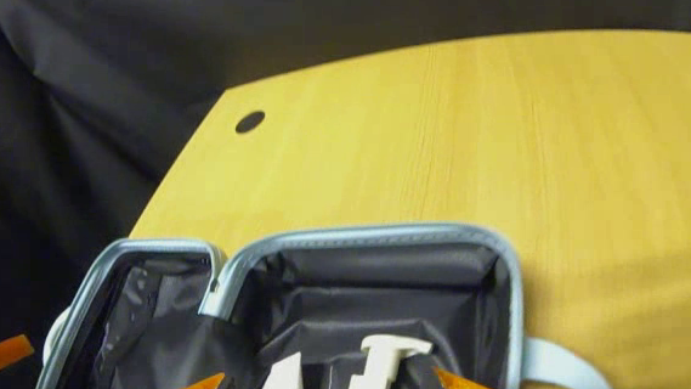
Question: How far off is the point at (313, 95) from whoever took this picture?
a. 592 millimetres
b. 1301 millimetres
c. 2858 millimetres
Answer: a. 592 millimetres

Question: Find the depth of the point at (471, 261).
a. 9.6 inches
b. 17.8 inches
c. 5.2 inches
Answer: a. 9.6 inches

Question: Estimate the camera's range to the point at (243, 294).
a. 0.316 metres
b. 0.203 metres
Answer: a. 0.316 metres

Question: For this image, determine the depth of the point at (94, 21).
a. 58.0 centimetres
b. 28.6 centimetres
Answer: a. 58.0 centimetres

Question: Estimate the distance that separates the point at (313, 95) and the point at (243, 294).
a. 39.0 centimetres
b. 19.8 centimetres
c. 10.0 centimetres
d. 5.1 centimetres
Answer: a. 39.0 centimetres

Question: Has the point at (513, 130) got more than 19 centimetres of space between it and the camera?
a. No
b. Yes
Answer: b. Yes

